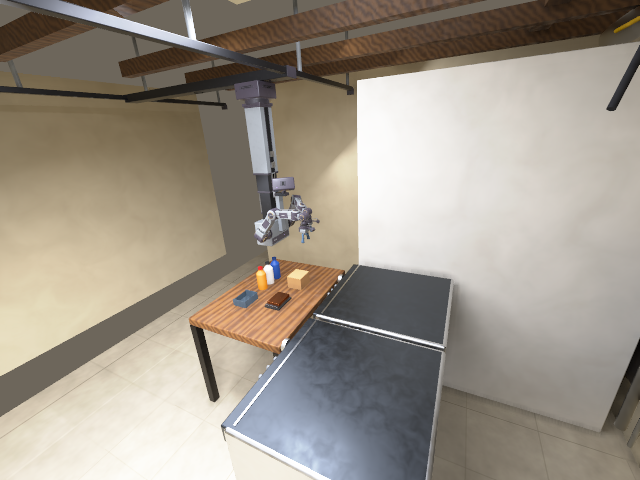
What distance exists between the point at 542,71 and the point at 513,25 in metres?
0.493

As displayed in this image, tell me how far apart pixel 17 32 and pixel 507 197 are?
2.842 meters

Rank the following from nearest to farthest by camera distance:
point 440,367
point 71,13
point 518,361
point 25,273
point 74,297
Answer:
point 71,13
point 440,367
point 518,361
point 25,273
point 74,297

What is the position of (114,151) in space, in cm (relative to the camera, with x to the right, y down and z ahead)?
(-247.9, -106.7, 344.6)

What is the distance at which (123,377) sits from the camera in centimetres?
266.1

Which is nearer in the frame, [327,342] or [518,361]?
[327,342]

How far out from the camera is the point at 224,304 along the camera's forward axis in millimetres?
2222

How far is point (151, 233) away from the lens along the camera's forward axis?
156.45 inches

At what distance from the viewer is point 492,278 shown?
1.911 meters

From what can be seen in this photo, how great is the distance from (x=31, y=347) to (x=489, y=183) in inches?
174.51

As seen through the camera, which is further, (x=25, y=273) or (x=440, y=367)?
(x=25, y=273)

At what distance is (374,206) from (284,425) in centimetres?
149.6

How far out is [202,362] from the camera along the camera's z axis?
86.98 inches

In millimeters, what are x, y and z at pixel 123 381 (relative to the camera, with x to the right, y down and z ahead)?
(-1800, 1296, 2616)

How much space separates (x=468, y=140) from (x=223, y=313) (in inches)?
78.80

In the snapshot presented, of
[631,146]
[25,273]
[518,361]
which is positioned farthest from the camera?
[25,273]

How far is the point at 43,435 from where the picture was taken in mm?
2170

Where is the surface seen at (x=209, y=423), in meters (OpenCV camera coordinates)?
(-0.844, 1.402, 2.183)

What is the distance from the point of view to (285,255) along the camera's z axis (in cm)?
436.4

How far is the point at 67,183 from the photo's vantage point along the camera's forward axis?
3.071 metres

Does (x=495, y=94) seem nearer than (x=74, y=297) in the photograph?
Yes

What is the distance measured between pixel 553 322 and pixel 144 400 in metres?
3.148

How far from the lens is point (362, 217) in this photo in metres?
2.173
